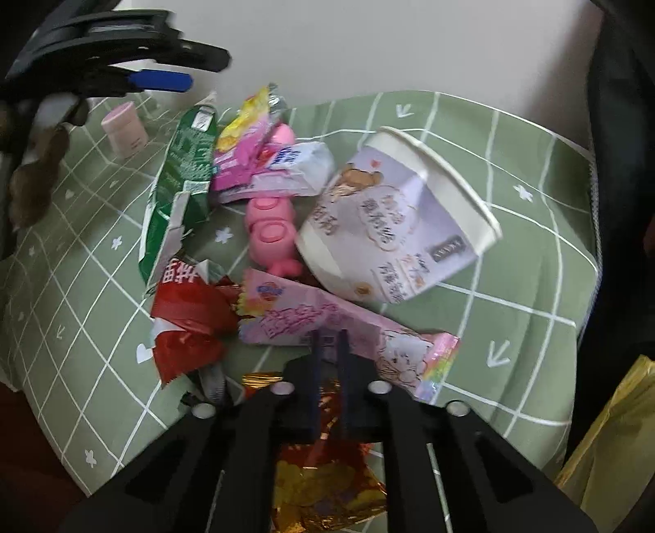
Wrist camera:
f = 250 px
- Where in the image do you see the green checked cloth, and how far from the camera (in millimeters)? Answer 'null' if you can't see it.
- (511, 295), 100 mm
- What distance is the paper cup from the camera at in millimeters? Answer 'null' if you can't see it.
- Maybe 113 mm.
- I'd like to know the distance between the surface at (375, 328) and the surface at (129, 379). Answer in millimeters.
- Just about 153 mm.
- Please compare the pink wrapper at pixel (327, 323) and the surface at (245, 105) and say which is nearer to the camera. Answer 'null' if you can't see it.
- It's the pink wrapper at pixel (327, 323).
